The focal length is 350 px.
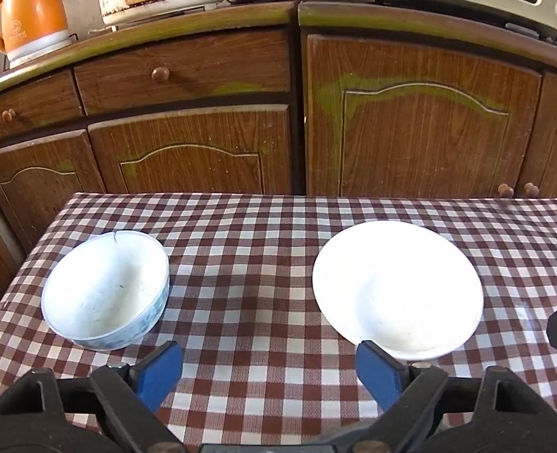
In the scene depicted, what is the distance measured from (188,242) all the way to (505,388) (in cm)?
37.5

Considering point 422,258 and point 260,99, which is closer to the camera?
point 422,258

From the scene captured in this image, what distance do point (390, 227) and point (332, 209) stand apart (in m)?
0.135

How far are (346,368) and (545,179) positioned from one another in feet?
1.694

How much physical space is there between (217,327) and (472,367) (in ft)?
0.795

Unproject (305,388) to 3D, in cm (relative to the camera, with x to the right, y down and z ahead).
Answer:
(2.3, 13.0, 26.1)

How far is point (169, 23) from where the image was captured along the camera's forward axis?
1.434 ft

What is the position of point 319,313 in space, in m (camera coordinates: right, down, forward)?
(0.039, 0.081, 0.321)

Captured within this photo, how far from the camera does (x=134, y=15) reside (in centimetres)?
52.0

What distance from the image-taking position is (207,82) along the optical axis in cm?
49.6

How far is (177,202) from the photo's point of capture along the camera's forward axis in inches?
19.61

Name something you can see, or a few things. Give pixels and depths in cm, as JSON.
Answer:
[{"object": "bowl", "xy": [106, 290], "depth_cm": 32.3}, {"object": "plate", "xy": [397, 287], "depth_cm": 32.6}]

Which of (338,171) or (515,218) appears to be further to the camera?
(338,171)

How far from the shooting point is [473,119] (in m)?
0.459

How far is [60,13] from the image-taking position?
1.891 ft

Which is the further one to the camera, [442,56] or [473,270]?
[442,56]

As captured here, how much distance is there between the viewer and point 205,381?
0.270 metres

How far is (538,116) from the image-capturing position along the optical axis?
1.403 feet
